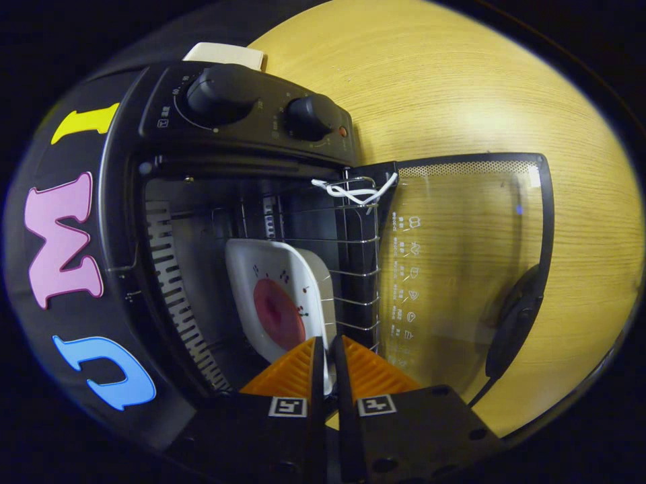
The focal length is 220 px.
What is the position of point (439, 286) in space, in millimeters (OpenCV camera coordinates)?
(107, 45, 178)

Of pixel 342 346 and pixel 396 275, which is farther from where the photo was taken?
pixel 396 275

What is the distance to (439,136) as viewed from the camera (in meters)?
0.144

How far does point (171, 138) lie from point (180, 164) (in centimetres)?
1.6

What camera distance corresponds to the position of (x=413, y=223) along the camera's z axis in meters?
0.180

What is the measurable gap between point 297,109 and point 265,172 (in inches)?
2.06

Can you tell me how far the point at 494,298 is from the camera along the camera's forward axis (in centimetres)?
14.8

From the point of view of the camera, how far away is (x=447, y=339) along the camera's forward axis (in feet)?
0.597

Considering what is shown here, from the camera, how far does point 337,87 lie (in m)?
0.178

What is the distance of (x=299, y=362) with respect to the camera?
10.6 cm

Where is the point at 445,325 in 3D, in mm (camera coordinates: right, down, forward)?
(122, 94, 181)

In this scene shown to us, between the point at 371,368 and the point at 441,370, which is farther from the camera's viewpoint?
the point at 441,370

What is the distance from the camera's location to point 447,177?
15.1 centimetres

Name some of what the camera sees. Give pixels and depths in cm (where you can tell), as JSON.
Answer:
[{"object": "white string", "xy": [357, 191]}, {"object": "wire rack", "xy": [357, 269]}, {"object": "white square plate", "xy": [269, 269]}, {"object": "dark handle", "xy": [515, 323]}, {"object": "black toaster oven", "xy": [249, 114], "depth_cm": 9.8}, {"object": "wooden table", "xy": [431, 81]}]

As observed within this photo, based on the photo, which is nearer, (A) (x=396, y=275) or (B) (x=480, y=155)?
(B) (x=480, y=155)

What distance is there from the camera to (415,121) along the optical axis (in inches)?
5.94

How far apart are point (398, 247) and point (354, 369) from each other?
0.133 metres

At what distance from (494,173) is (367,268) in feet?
0.463
